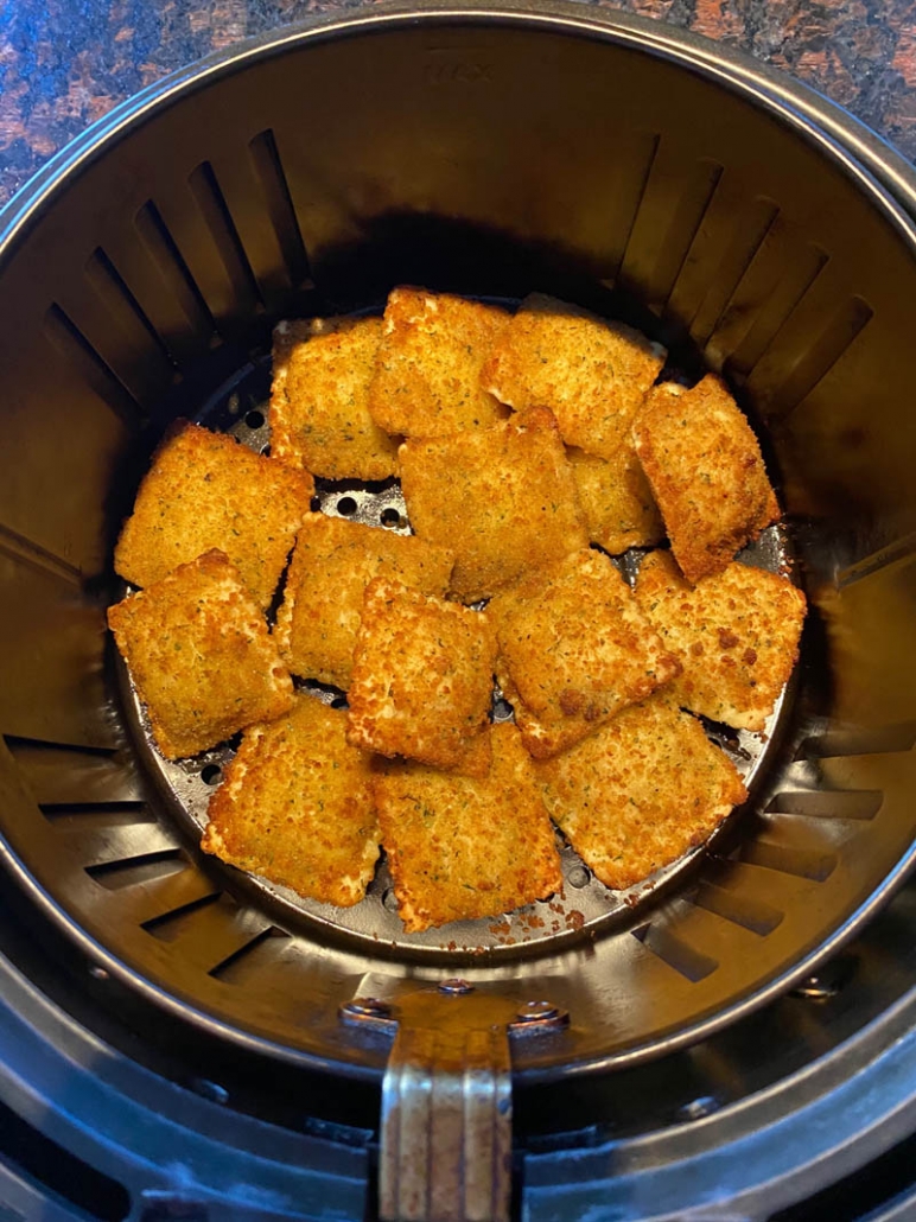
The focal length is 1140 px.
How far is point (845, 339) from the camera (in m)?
0.279
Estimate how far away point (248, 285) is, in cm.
31.1
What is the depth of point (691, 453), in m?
0.293
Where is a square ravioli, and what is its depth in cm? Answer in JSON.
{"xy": [298, 806], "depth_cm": 29.6}
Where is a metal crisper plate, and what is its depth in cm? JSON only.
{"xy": [382, 904], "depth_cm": 31.2}
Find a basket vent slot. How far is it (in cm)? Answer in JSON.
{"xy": [667, 222], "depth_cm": 29.0}
